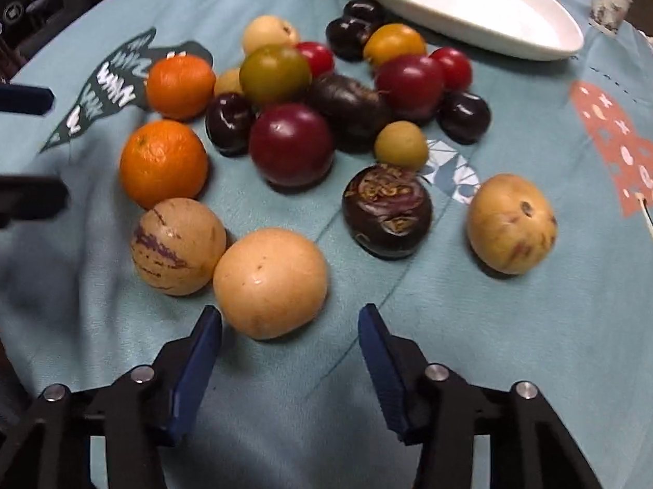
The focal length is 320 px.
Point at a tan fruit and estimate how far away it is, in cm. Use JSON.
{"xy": [512, 226], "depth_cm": 10.7}
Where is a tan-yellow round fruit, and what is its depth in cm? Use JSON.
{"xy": [178, 244], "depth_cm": 11.6}
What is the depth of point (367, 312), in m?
0.11
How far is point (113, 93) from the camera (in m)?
0.21
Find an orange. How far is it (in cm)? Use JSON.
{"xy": [163, 162], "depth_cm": 13.5}
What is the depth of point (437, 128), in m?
0.17
